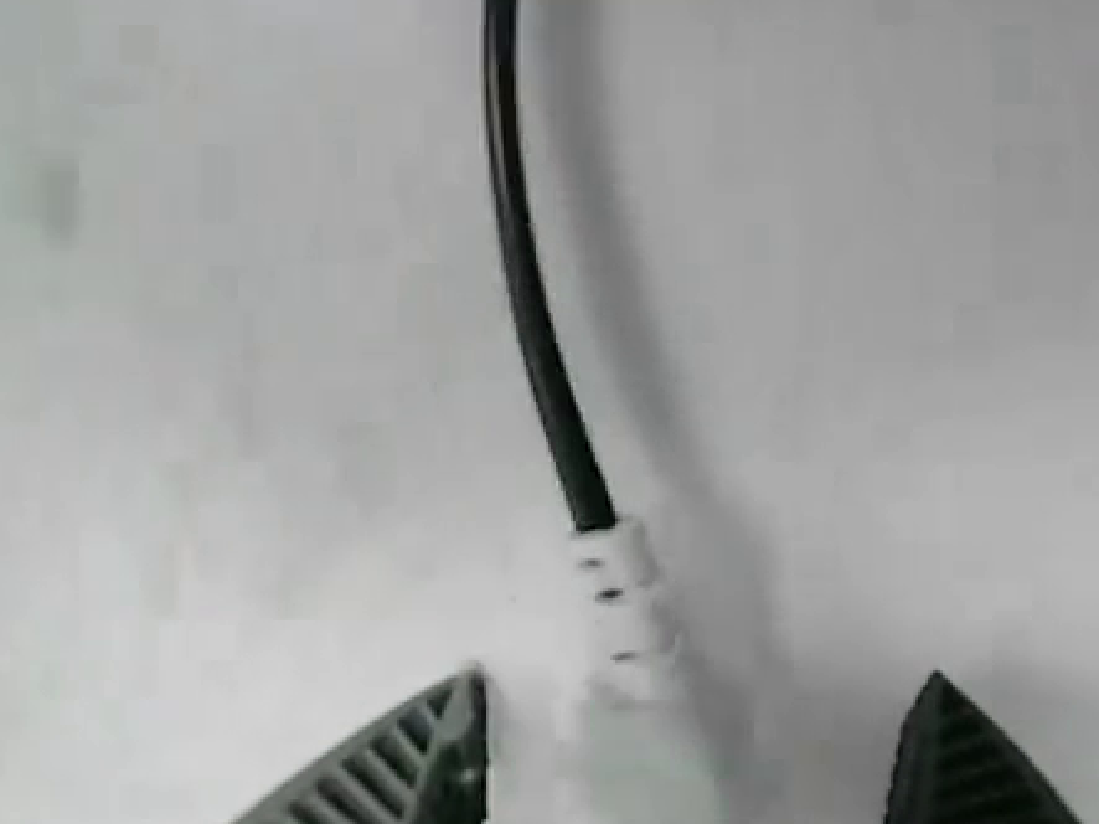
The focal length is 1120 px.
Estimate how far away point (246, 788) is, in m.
0.157
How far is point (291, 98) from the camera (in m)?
0.119
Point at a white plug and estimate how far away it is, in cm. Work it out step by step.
Position in the image: (651, 768)
Edges: (577, 742), (712, 710)
Apparent size = sqrt((712 - 577)**2 + (742 - 710)**2) = 139 px
Physical size ~ 1.8 cm
Distance from the camera = focal length * physical size / apparent size = 1120 * 1.8 / 139 = 14.5 cm
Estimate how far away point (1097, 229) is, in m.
0.112
